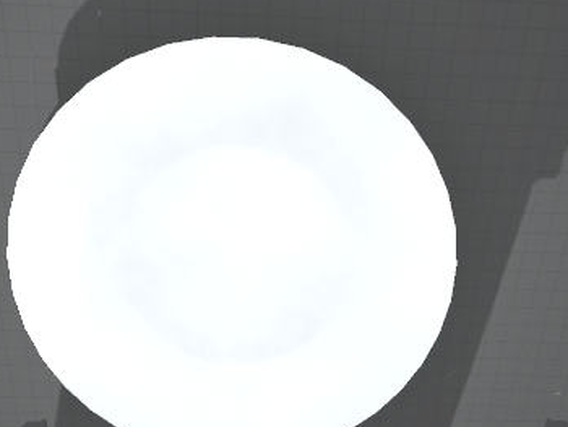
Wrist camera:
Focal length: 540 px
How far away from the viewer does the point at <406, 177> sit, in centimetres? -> It's 19.0 centimeters away.
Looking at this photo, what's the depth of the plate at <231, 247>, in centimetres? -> Somewhere near 20.7 centimeters.
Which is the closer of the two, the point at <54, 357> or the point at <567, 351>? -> The point at <54, 357>, I think.
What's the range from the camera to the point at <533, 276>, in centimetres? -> Estimated at 22.0 centimeters.
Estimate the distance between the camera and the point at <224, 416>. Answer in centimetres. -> About 21.5 centimeters.
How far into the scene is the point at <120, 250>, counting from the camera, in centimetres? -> It's roughly 20.5 centimeters from the lens.
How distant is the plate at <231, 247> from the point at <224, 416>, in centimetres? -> Roughly 7.2 centimeters.
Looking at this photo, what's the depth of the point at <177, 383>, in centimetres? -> Somewhere near 21.4 centimeters.
